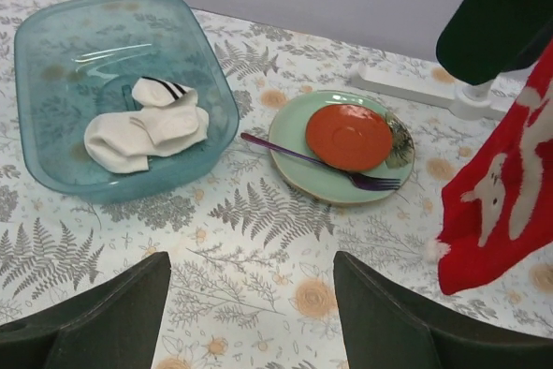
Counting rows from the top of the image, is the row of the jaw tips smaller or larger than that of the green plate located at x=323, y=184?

Larger

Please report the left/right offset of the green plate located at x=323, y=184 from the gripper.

Right: 0.089 m

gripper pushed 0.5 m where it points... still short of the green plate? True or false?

False

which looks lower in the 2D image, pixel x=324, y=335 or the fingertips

Pixel x=324, y=335

